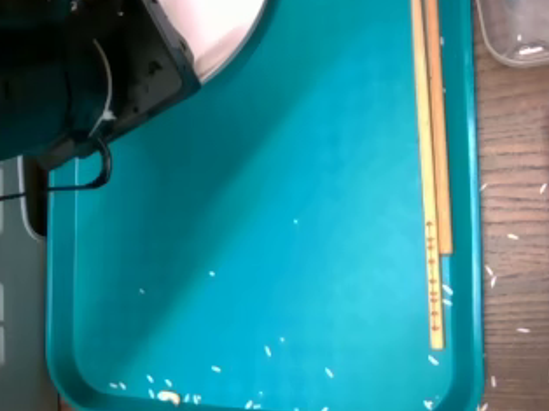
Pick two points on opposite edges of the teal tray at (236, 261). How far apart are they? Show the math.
Real span ≈ 26.5 cm
Opposite edges: (97, 191), (478, 191)
Span in pixels = 478 - 97 = 381 px
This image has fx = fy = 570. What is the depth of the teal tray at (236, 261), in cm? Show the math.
Distance from the camera = focal length × real span / span in pixels = 570 × 26.5 / 381 = 39.6 cm
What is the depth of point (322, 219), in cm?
35.9
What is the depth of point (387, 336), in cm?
33.7
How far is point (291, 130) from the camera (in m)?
0.37
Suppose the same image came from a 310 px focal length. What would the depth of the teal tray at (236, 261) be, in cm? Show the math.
Distance from the camera = focal length × real span / span in pixels = 310 × 26.5 / 381 = 21.6 cm
